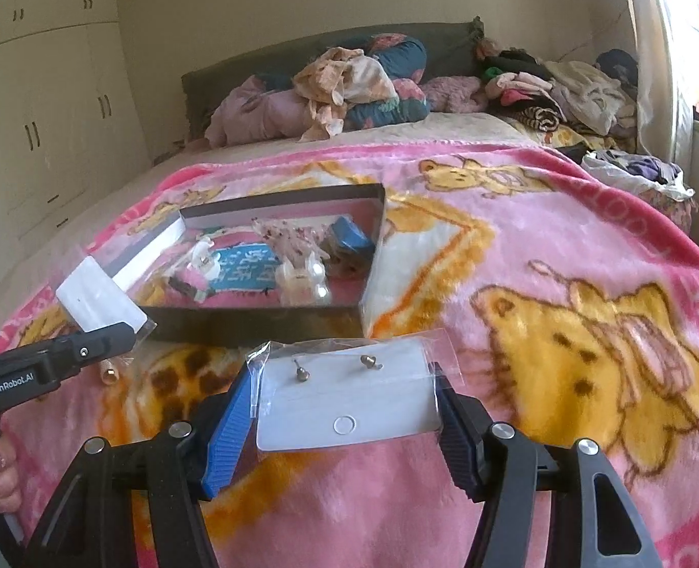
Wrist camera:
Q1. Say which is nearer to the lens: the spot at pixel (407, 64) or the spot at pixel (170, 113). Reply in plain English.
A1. The spot at pixel (407, 64), it seems.

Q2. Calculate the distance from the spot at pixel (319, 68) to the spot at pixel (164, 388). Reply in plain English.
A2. Looks like 127 cm.

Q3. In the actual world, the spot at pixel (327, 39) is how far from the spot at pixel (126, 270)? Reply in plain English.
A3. About 207 cm, straight-line.

